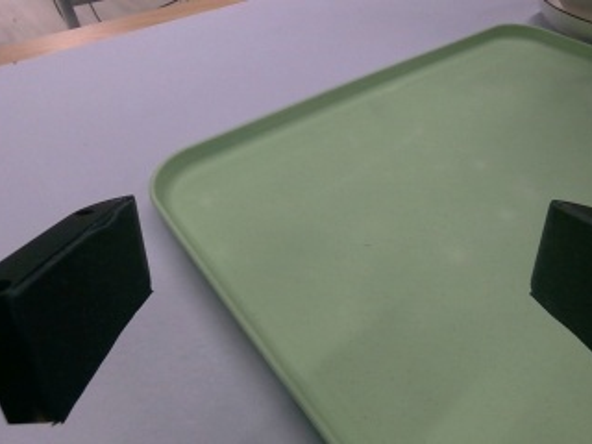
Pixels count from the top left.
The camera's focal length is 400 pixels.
distance from camera to pixel [509, 228]: 0.206 m.
shallower of pixel [4, 97] and pixel [193, 259]: Pixel [193, 259].
spatial distance pixel [509, 228] to pixel [504, 341]: 0.068 m.
measured depth of pixel [504, 341]: 0.164 m.
depth at pixel [487, 185]: 0.229 m.
foreground pick, pixel [480, 224] vs pixel [411, 137]: Pixel [480, 224].
